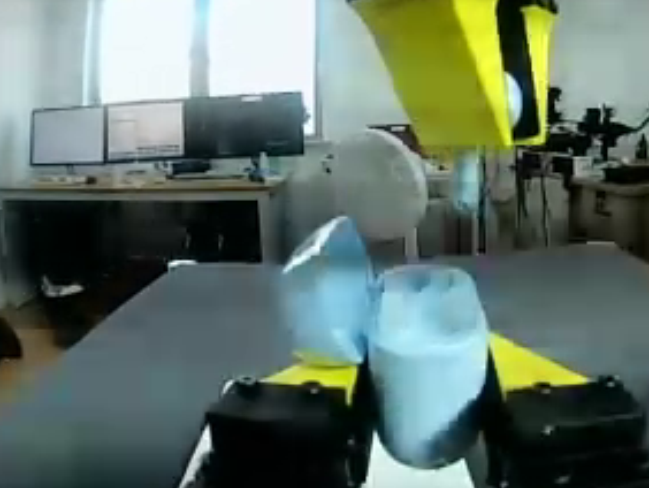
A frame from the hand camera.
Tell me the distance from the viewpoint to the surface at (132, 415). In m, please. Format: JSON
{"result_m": 0.328}
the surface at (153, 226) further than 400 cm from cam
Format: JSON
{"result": false}
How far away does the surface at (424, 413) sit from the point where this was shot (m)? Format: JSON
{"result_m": 0.095}
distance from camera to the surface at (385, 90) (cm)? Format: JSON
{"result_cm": 271.9}
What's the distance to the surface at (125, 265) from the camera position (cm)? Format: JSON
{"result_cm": 286.6}
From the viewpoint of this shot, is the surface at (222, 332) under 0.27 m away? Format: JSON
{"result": false}
